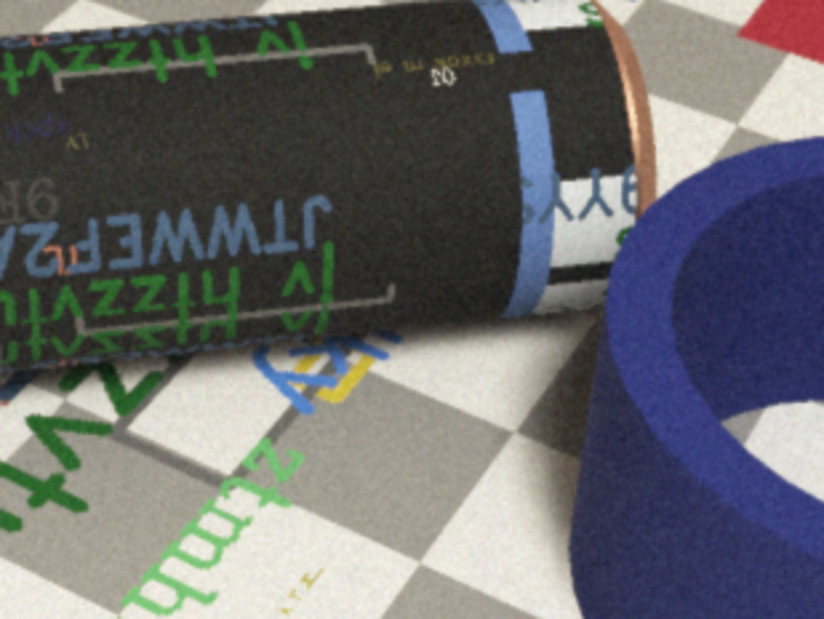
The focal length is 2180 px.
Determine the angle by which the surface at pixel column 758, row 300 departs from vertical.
0 deg
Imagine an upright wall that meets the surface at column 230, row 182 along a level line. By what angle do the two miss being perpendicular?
51 deg
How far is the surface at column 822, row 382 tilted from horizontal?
90 deg
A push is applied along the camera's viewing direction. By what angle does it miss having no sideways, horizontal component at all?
48 deg
